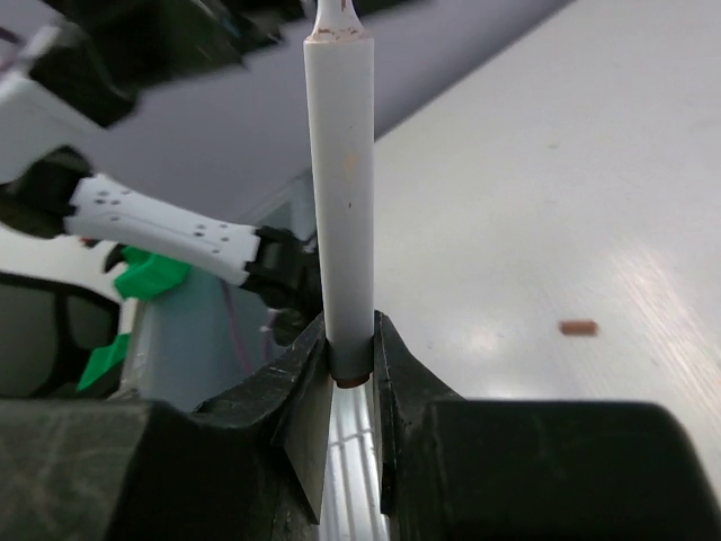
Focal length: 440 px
The surface at column 232, row 361 is at a depth of 72.1 cm.
The depth gap between the surface at column 425, row 183 and the farther surface at column 105, row 364 is 60.0 cm.
The surface at column 692, row 434 lies at roughly 34.1 cm from the camera.
